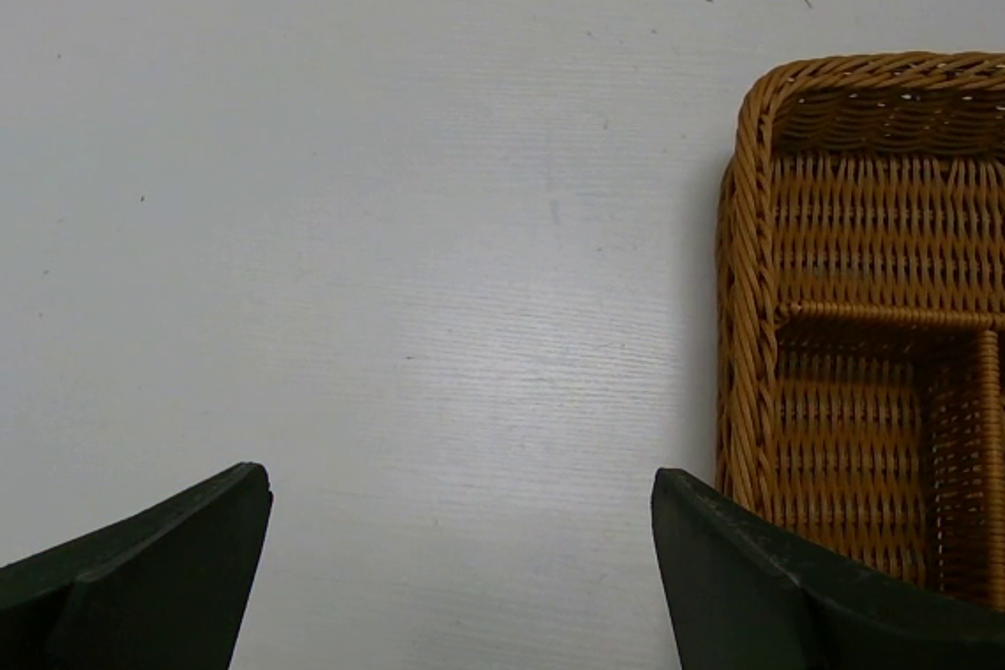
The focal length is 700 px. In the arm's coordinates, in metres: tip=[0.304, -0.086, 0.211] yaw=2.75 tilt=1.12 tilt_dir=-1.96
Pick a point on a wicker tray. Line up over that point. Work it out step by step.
Wicker tray: pixel (889, 213)
Going straight down, the gripper lands at: (476, 534)
Error right in the image ≈ 0.216 m
Error up in the image ≈ 0.163 m
Image right, in the arm's axes = (cos(yaw), sin(yaw)) = (cos(2.75), sin(2.75)) = (-0.924, 0.382)
Image up, in the arm's axes = (-sin(yaw), cos(yaw)) = (-0.382, -0.924)
Move = error right · image right + error up · image up = 0.216 · (-0.924, 0.382) + 0.163 · (-0.382, -0.924) = (-0.262, -0.068) m
New position = tip + move = (0.304, -0.086) + (-0.262, -0.068) = (0.042, -0.154) m
Length of the move = √((-0.262)² + (-0.068)²) = 0.271 m
Lined up before moving (within 0.02 m)? 0.271 ≥ 0.02, so no
